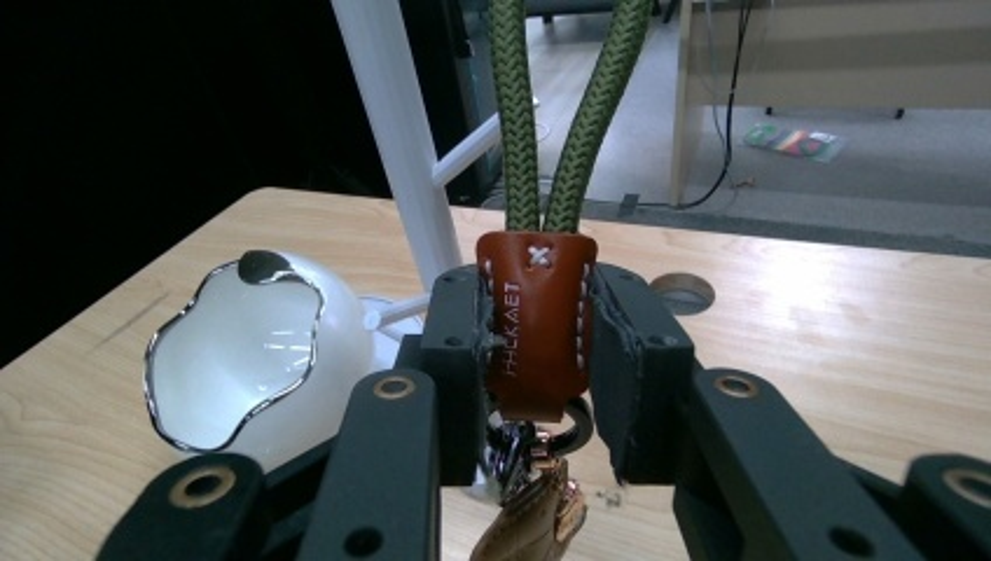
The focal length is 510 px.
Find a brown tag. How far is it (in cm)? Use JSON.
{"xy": [534, 262], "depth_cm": 9.6}
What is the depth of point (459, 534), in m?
0.28
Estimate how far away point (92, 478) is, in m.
0.35
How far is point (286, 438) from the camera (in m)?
0.26
